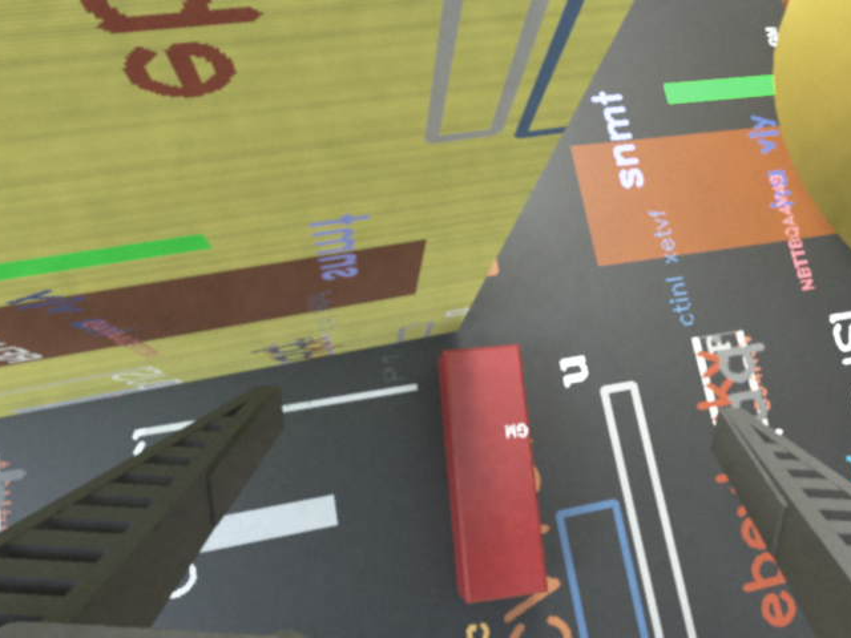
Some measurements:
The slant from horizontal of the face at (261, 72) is 90°.
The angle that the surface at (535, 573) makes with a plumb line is 90°.
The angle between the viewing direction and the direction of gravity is 14°.
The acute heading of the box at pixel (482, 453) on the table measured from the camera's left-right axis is 85°.
